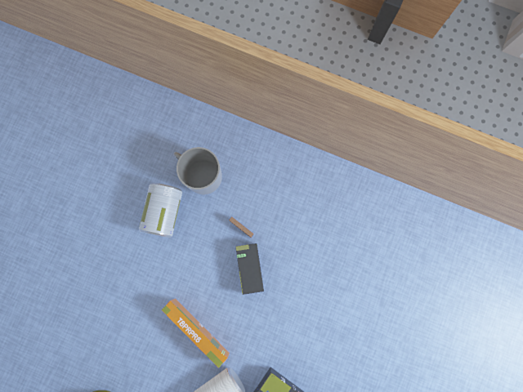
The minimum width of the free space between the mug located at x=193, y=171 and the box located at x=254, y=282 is 5.4 inches.
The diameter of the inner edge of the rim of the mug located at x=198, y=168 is 3.4 inches.
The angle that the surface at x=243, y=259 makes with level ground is 0 degrees.
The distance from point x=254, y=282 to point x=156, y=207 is 10.4 inches.
